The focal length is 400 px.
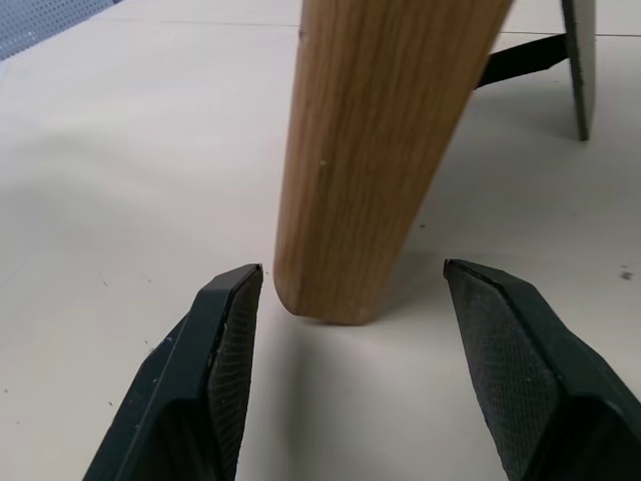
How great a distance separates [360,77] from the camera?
0.067m

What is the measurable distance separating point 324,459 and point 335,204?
5.7 cm

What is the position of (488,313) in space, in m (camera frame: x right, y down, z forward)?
(0.034, 0.014, 0.078)

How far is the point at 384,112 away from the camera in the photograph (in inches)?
2.79

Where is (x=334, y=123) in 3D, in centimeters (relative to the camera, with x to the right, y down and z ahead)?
(0.4, -2.2, 7.3)

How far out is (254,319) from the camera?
0.094 metres

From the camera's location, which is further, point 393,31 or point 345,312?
point 345,312

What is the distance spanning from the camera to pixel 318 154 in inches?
3.05

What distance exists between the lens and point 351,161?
0.077 metres

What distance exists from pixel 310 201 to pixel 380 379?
49 mm

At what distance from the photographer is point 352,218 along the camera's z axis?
0.085 m

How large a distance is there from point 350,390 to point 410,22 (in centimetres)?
8.1

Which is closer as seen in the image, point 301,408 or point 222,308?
point 222,308

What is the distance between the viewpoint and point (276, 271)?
10.7 cm

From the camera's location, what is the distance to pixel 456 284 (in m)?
0.095

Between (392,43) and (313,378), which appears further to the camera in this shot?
(313,378)

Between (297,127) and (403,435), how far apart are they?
7.0 cm

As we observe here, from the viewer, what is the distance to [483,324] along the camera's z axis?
8.1 cm

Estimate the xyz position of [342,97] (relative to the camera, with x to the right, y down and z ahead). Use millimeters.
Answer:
(5, -25, 70)

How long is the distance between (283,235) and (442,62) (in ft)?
0.167

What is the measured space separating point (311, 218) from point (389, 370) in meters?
0.045
